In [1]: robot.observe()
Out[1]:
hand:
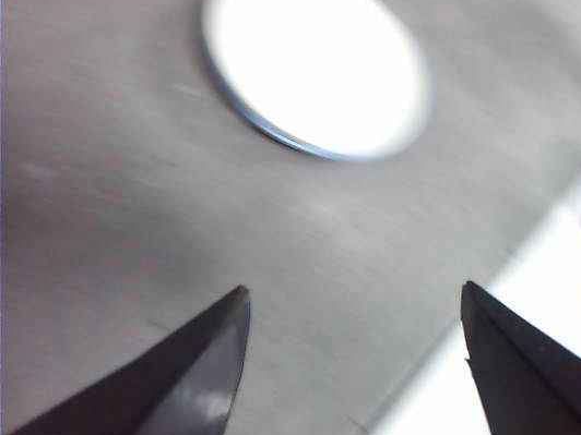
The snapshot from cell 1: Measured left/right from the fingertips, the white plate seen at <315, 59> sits 4.2 centimeters to the left.
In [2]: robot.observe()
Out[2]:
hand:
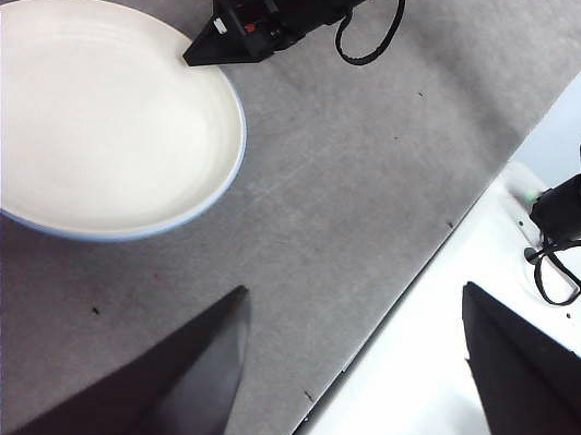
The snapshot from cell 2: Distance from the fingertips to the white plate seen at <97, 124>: 30.3 centimeters.
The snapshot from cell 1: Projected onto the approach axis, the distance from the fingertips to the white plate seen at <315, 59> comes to 38.3 centimeters.
